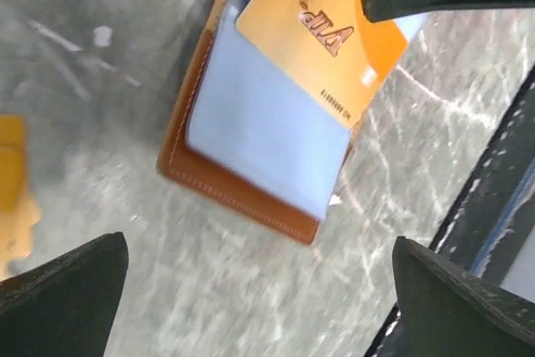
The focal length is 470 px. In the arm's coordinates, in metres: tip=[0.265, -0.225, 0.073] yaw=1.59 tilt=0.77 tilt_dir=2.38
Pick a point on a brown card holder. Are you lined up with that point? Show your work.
Brown card holder: pixel (184, 166)
Where the gripper would land, going straight down: (174, 184)
Offset right in the image ≈ -0.008 m, after correcting for the viewing angle (in raw pixels, the point is right of the landing spot)
Offset up in the image ≈ 0.018 m
Image right, in the arm's axes = (cos(yaw), sin(yaw)) = (cos(1.59), sin(1.59)) = (-0.019, 1.000)
Image up, in the arm's axes = (-sin(yaw), cos(yaw)) = (-1.000, -0.019)
Move = offset right * image right + offset up * image up = -0.008 * (-0.019, 1.000) + 0.018 * (-1.000, -0.019) = (-0.018, -0.008) m
Goal = tip + move = (0.265, -0.225) + (-0.018, -0.008) = (0.247, -0.233) m
Length of the move = sqrt((-0.018)^2 + (-0.008)^2) = 0.01970 m
Lined up (within 0.02 m)? 0.01970 < 0.02, so yes
